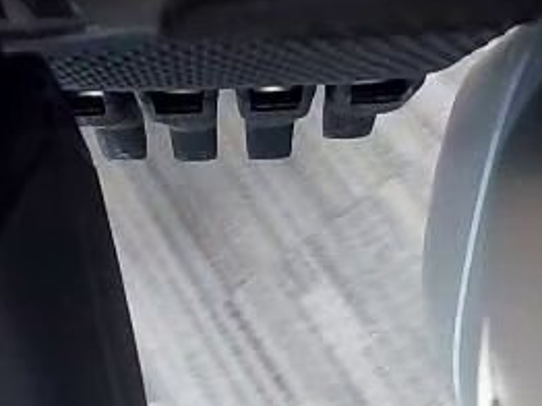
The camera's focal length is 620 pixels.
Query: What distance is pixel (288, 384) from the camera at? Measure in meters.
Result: 0.631
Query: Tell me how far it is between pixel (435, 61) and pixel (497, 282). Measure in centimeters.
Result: 3.8
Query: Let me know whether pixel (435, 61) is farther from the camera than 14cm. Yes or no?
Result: no
